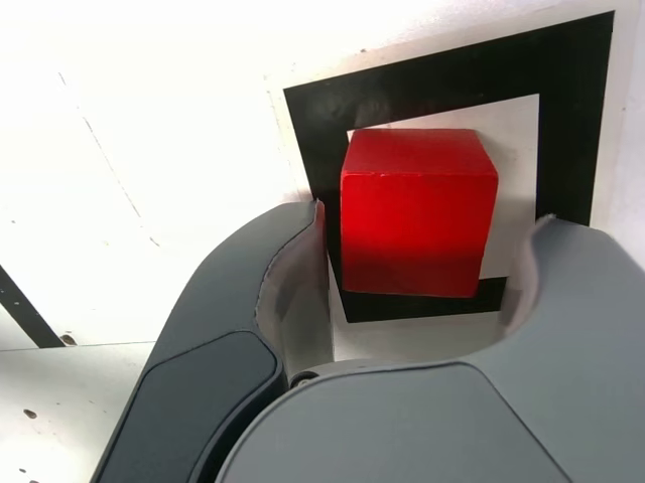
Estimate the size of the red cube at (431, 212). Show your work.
True size ~ 4.0 cm
Opposite edges: (341, 211), (491, 214)
Size in pixels = sqrt((491 - 341)**2 + (214 - 211)**2) = 150 px
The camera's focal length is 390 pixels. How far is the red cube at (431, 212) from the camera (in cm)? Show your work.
Depth = focal length * true size / size in pixels = 390 * 4.0 / 150 = 10.4 cm
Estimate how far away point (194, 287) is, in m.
0.089
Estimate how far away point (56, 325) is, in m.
0.219
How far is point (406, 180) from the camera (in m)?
0.104
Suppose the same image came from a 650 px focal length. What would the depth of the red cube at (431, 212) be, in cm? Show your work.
Depth = focal length * true size / size in pixels = 650 * 4.0 / 150 = 17.3 cm
